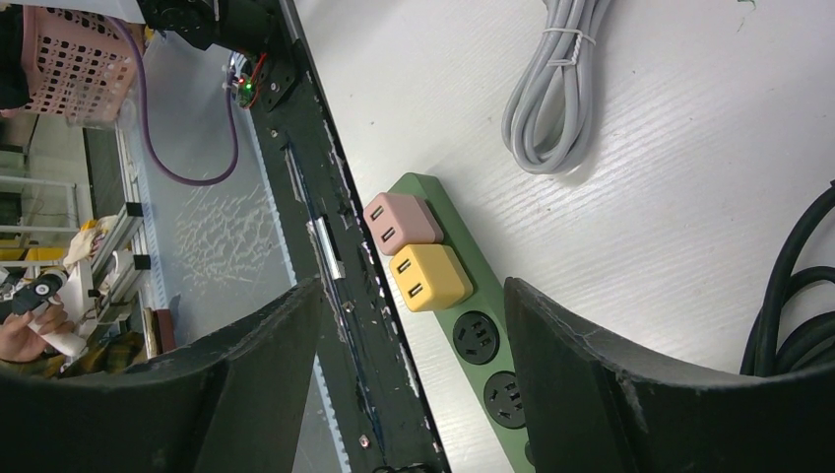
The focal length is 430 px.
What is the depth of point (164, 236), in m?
0.713
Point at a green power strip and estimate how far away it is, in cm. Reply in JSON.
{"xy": [416, 184], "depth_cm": 33.1}
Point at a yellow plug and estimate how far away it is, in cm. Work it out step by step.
Pixel: (427, 270)
Endpoints: (414, 244), (446, 309)
Apparent size = sqrt((446 - 414)**2 + (309 - 244)**2) = 72 px
Actual size ~ 4.7 cm
Depth = focal length * actual size / apparent size = 430 * 4.7 / 72 = 28.1 cm
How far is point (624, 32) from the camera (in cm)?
26.4
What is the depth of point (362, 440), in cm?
39.1
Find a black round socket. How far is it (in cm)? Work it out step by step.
Pixel: (474, 330)
Endpoints: (476, 311), (476, 365)
Apparent size = 365 - 311 = 54 px
Actual size ~ 3.6 cm
Depth = focal length * actual size / apparent size = 430 * 3.6 / 54 = 28.7 cm
